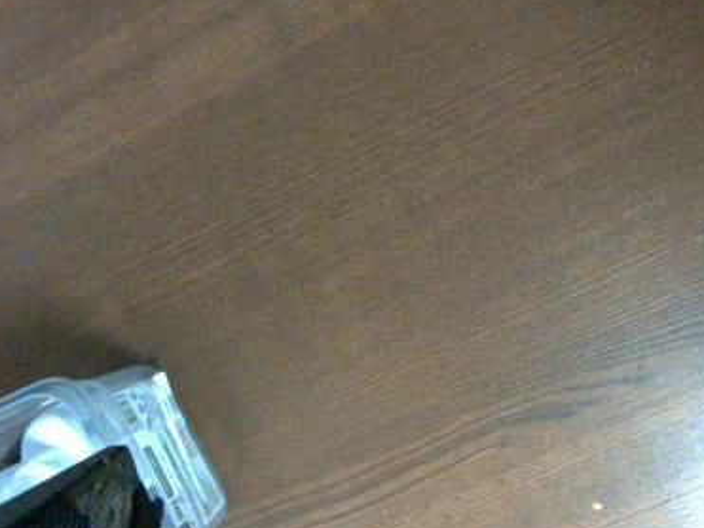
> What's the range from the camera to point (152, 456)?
The depth is 35.3 centimeters.
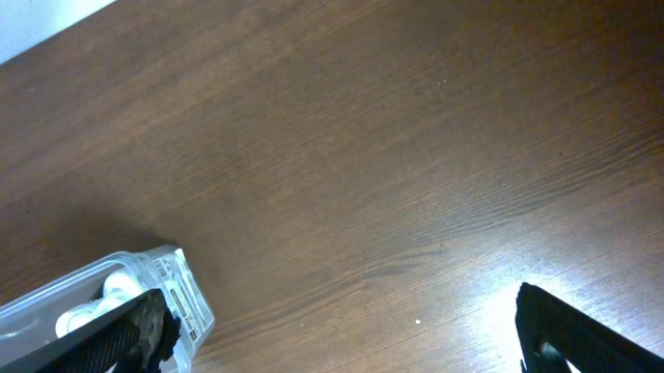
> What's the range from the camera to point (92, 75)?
The depth is 39.0 centimeters.
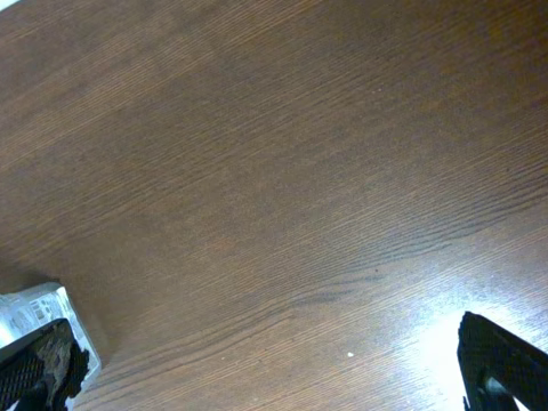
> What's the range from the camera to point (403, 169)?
The depth is 37.6 centimeters.
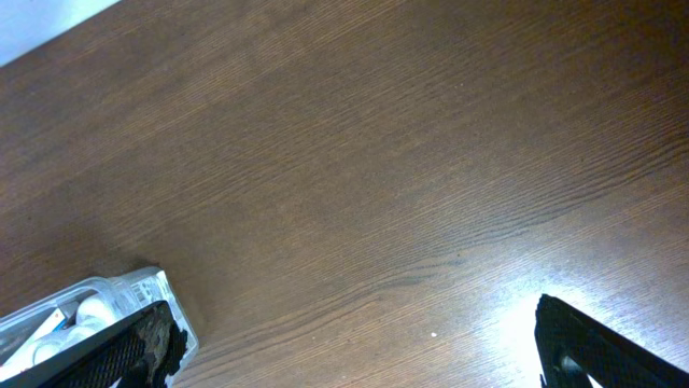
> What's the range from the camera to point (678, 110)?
The depth is 35.5 centimeters.
